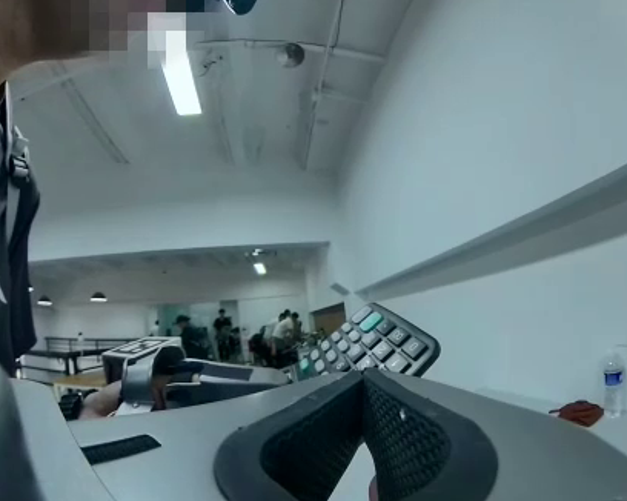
Comparing pixel 237,315 and pixel 540,348, the more distant object is pixel 237,315.
When pixel 421,163 and pixel 457,212 are compared by distance to the camera, the closer is pixel 457,212.
From where the picture was taken, pixel 209,154 is about 2.544 metres away.
Looking through the camera, pixel 520,364 is about 0.626 metres away.
The distance from the camera to pixel 343,163 is 2.373 metres.
The straight-line distance between pixel 421,163 and pixel 209,154 is 2.387 metres.
